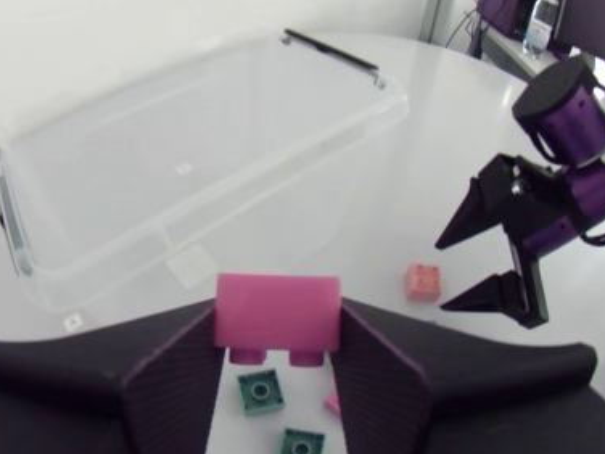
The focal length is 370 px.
Which object has the greater depth, the red brick located at (x=279, y=308) or the container located at (x=197, y=173)? -> container
Depth to the spot at (x=198, y=335), please. Answer in cm. Just the number. -> 7.7
How far would I have to move to get from the red brick located at (x=279, y=308) to the container located at (x=197, y=173) in a straight line? Answer in cm. Just the number. -> 31.3
Could you tell me how far apart the spot at (x=66, y=90) and the spot at (x=245, y=432) really are? Answer in cm. Just the number. -> 56.6
Depth reading at the spot at (x=245, y=432)? Answer in cm. Just the number. -> 25.1
Out of the spot at (x=74, y=433) and the spot at (x=444, y=173), which one is the farther away? -> spot at (x=444, y=173)
Depth comparison between the spot at (x=66, y=90) and the spot at (x=560, y=203): which is farther? -> spot at (x=66, y=90)
